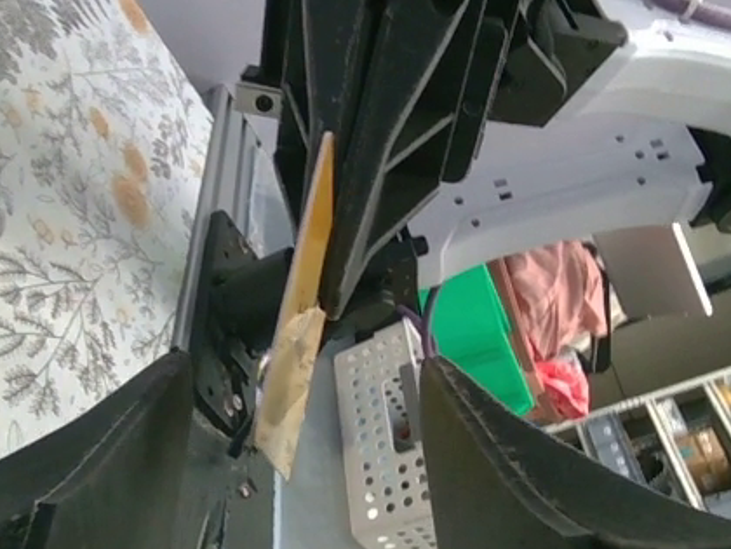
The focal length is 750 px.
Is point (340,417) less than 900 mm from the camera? Yes.
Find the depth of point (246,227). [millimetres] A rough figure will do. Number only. 654
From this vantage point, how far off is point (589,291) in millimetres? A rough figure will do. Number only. 1048
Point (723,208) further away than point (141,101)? No.
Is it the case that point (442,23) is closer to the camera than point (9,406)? Yes.
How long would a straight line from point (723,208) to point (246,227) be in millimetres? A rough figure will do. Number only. 371
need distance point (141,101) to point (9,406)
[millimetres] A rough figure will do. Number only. 315
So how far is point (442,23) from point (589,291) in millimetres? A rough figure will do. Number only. 919
